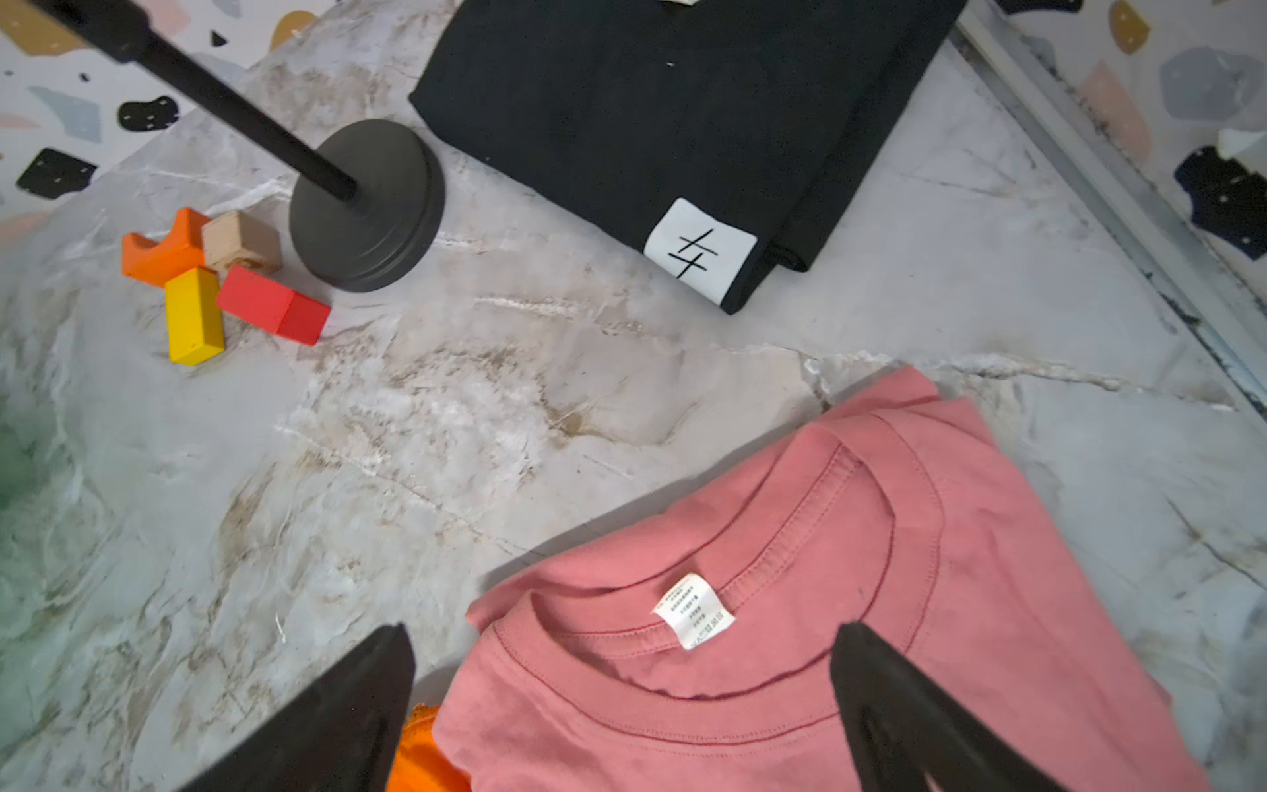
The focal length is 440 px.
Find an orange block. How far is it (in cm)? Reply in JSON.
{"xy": [156, 262], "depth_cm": 30.6}
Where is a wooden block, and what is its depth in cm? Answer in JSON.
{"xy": [195, 323], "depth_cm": 30.7}
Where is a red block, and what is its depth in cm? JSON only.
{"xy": [270, 306], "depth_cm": 27.6}
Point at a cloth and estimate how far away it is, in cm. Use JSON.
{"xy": [881, 521], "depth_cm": 19.5}
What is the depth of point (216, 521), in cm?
29.3
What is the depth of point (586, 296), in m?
0.264
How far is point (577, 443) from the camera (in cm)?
25.0
